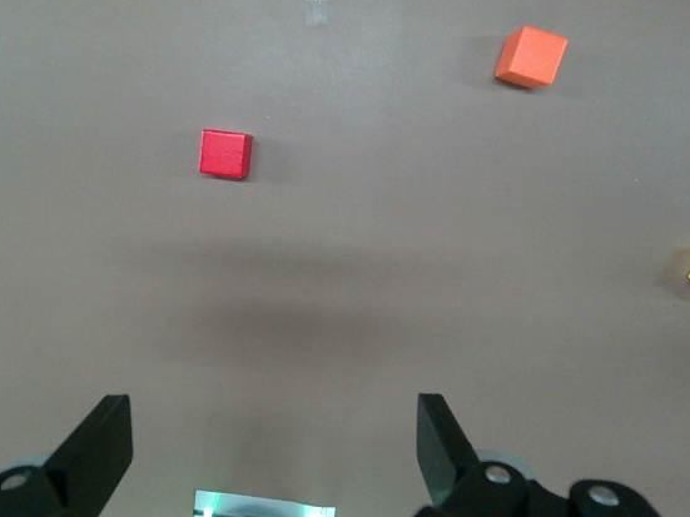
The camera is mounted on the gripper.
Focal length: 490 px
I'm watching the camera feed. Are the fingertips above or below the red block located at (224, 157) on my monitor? Below.
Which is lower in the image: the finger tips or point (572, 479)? Point (572, 479).
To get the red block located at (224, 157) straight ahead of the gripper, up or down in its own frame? Up.
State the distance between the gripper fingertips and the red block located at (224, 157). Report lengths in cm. 41 cm.
